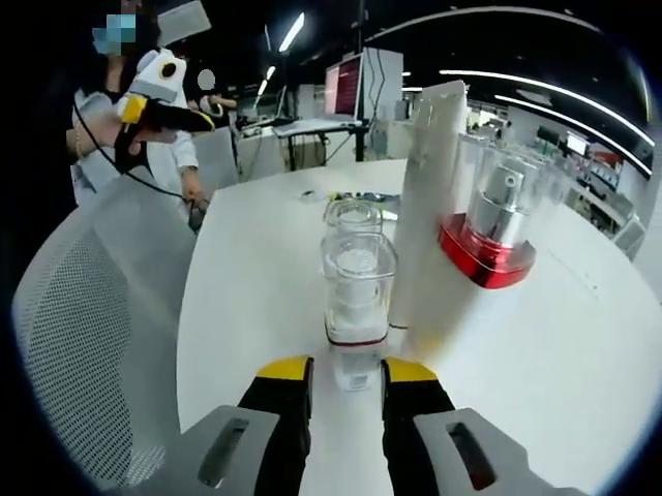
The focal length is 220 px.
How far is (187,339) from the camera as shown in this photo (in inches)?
6.76

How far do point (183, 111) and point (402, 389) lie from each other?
1.076 feet

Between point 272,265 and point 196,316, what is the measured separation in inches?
4.56

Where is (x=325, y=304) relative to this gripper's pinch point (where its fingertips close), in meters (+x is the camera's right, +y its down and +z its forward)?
(-0.030, -0.009, 0.088)

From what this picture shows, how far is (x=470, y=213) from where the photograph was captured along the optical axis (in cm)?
7.3

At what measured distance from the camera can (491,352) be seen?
0.158 meters

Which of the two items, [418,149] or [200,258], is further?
[200,258]

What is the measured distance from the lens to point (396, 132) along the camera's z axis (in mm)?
3416

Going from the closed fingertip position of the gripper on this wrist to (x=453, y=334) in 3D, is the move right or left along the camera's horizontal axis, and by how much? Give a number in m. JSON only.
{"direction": "right", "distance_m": 0.039}

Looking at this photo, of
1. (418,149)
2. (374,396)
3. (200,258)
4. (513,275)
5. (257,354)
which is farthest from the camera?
(200,258)

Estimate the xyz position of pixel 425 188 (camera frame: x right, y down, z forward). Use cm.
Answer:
(3.8, -3.2, 9.2)

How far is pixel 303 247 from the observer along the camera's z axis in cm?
29.2

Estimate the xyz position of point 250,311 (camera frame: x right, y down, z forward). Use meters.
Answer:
(-0.096, 0.055, 0.206)

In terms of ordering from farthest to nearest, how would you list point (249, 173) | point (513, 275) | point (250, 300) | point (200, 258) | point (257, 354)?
point (249, 173) → point (200, 258) → point (250, 300) → point (257, 354) → point (513, 275)

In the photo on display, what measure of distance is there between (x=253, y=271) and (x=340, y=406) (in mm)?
188

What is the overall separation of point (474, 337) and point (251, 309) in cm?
22.5

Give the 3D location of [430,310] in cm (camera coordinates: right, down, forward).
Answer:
(4.2, 2.5, 9.8)

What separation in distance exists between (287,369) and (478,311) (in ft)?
0.281

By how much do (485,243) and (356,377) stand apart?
10.0 centimetres

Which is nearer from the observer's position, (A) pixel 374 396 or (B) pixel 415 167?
(B) pixel 415 167

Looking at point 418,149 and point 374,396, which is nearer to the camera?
point 418,149

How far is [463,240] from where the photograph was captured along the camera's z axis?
2.92 inches

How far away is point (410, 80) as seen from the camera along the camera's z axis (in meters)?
3.873

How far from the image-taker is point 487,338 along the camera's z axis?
6.73 inches

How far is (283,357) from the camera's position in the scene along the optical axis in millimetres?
169

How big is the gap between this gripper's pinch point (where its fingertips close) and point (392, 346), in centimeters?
5.7

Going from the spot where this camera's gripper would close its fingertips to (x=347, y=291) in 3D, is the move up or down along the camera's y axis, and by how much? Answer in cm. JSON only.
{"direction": "up", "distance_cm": 4.3}
